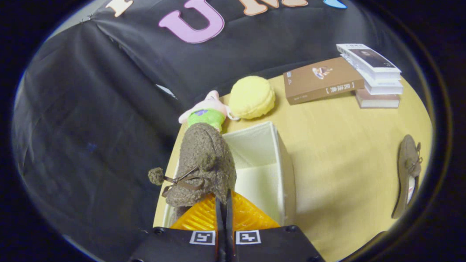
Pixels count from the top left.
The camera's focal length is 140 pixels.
**How wide is the round yellow cushion near (252, 93), so I know how far to open the claw (cm)?**
14.2 centimetres.

**Pick the nearer of the storage box near (262, 159) and the round yellow cushion near (252, 93).**
The storage box.

